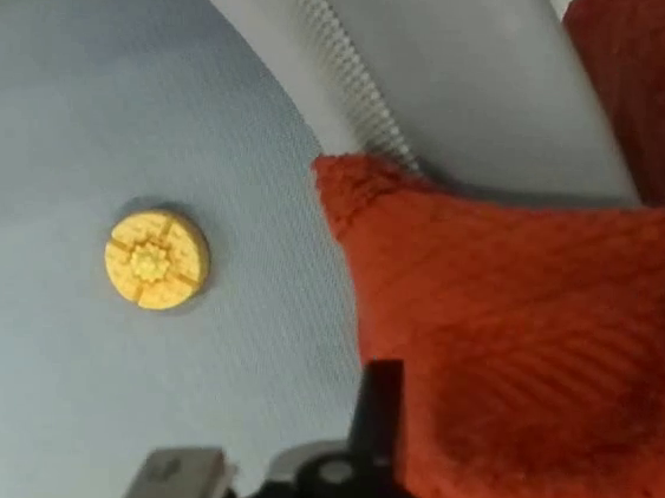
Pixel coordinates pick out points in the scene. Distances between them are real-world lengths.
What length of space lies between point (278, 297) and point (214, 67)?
0.553 ft

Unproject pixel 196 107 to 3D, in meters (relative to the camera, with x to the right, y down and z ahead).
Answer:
(-0.094, -0.099, 0.645)

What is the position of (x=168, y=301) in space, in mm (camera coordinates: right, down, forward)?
(-117, 39, 656)

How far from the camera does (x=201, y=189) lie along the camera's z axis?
2.142 feet

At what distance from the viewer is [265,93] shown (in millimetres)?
634

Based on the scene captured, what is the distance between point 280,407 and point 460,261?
1.684 feet

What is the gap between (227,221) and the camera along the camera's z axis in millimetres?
652

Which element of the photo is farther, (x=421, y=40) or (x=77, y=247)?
(x=77, y=247)

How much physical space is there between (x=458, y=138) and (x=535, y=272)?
34mm

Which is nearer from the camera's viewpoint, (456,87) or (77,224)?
(456,87)

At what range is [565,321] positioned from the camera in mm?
159

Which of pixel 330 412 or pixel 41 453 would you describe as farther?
pixel 41 453

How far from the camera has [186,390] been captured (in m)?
0.682

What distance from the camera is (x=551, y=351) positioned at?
0.522ft

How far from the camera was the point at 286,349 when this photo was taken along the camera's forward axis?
0.656m

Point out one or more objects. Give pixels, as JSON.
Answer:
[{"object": "cloth", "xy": [564, 354]}]

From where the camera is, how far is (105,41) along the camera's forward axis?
25.61 inches

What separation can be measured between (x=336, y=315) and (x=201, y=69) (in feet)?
0.649
